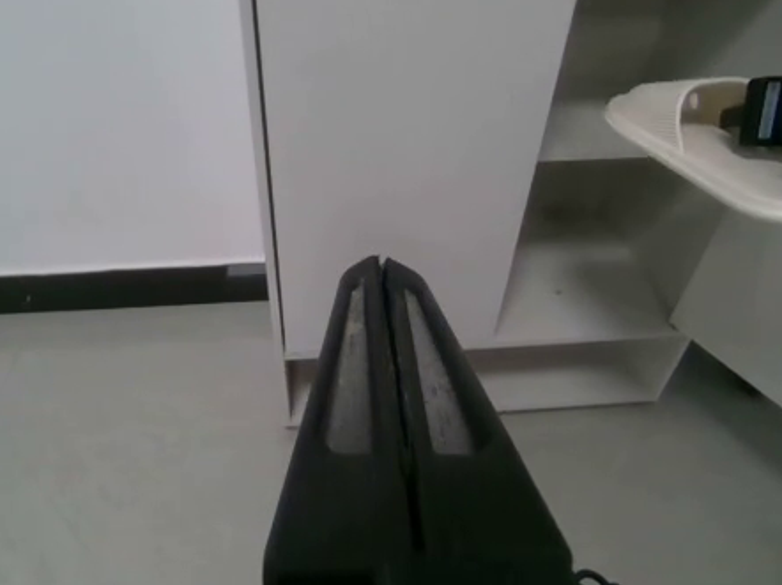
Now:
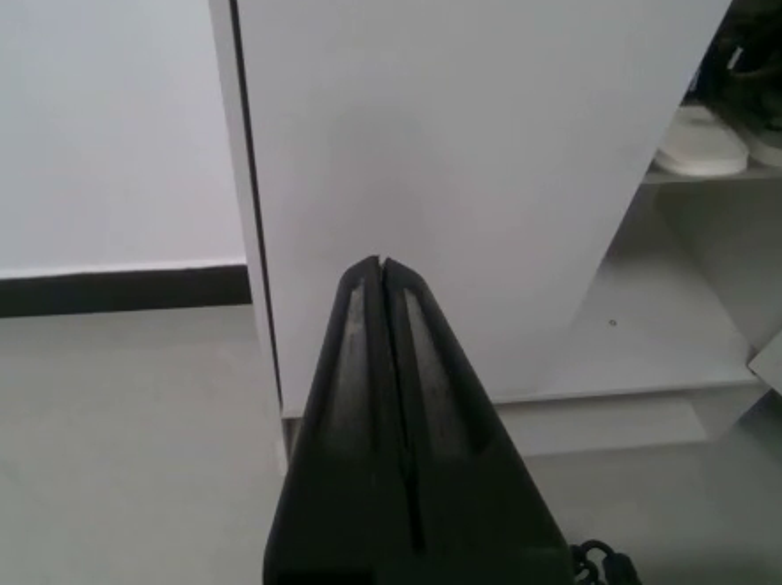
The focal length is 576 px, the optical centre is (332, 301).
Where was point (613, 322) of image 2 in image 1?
[552, 287]
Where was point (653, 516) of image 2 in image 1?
[600, 453]
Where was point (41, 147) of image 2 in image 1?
[94, 159]
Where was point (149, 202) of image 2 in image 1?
[177, 205]
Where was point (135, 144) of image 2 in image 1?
[168, 156]
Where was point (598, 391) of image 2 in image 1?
[540, 336]
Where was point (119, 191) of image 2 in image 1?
[153, 196]
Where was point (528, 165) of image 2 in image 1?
[456, 131]
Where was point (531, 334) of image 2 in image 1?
[477, 277]
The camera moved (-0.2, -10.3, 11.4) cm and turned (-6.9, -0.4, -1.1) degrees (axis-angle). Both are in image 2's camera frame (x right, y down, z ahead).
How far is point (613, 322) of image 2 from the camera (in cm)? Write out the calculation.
Match in image 1: (552, 287)
Lens distortion: small
Without the rotation = (552, 287) rotated by (6.9, 0.4, 1.1) degrees = (560, 221)
Parallax in y = 221 − 322 = -101 px
Pixels from centre = 221 − 301 = -80 px
Depth = (focal length × move down − pixels from centre × move ahead) ÷ parallax = (576 × (-10.3) − (-80) × 11.4) ÷ (-101) = (-5932.8 − (-912)) ÷ (-101) = -5020.8 ÷ (-101) = 49.7 cm
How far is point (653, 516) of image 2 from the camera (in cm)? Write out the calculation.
Match in image 1: (600, 453)
Lens distortion: small
Without the rotation = (600, 453) rotated by (6.9, 0.4, 1.1) degrees = (596, 386)
Parallax in y = 386 − 516 = -130 px
Pixels from centre = 386 − 301 = 85 px
Depth = (focal length × move down − pixels from centre × move ahead) ÷ parallax = (576 × (-10.3) − 85 × 11.4) ÷ (-130) = (-5932.8 − 969) ÷ (-130) = -6901.8 ÷ (-130) = 53.1 cm
